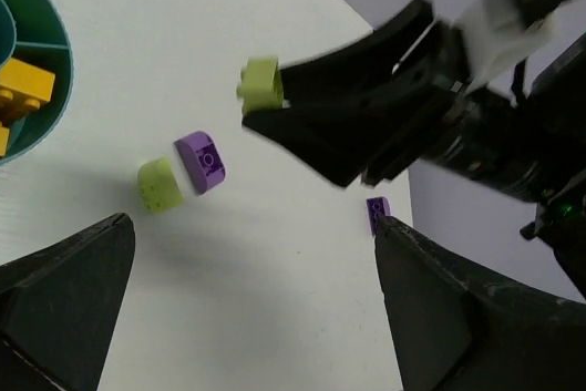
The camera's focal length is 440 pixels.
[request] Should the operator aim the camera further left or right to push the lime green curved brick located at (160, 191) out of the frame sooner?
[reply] Right.
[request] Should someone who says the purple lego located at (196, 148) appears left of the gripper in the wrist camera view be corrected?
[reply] No.
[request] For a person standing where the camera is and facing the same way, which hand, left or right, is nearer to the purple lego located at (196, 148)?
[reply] Left.
